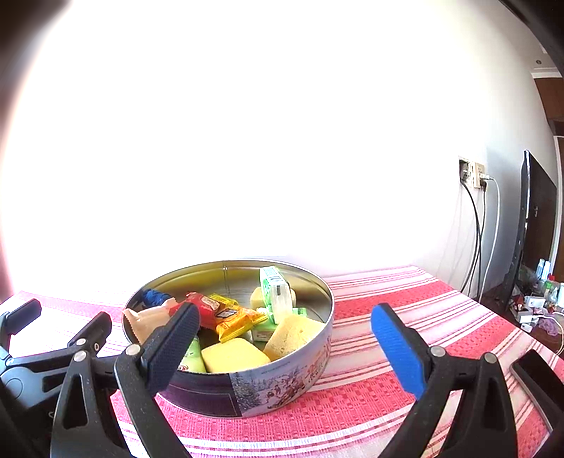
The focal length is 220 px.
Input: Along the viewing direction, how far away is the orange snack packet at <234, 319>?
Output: Approx. 0.225 m.
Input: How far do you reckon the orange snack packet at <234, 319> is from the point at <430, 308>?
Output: Approx. 0.288 m.
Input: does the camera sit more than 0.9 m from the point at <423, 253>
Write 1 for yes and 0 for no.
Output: 0
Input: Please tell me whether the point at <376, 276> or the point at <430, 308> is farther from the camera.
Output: The point at <376, 276>.
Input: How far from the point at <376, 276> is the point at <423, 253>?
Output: Approx. 0.147 m.
